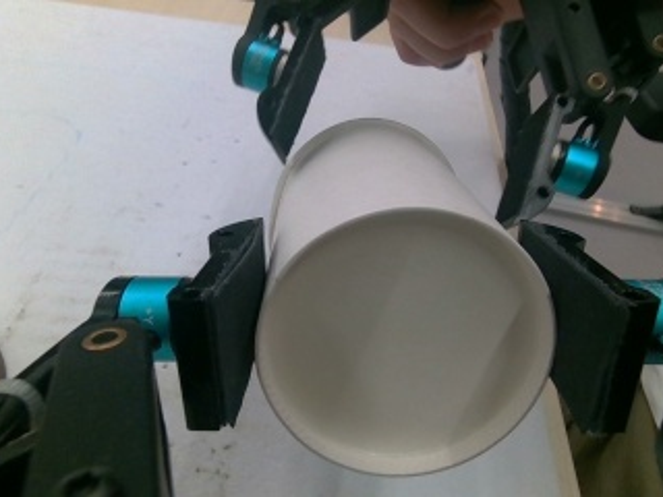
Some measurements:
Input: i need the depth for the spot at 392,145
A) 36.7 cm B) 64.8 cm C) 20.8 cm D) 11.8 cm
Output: D
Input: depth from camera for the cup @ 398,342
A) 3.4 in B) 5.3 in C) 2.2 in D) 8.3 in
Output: A
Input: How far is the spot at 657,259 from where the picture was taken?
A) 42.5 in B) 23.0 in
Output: A
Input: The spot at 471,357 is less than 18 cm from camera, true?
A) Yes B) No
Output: A
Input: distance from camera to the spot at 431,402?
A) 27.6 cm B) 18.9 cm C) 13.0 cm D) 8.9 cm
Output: D
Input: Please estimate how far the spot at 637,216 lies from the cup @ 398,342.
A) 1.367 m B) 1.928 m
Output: A
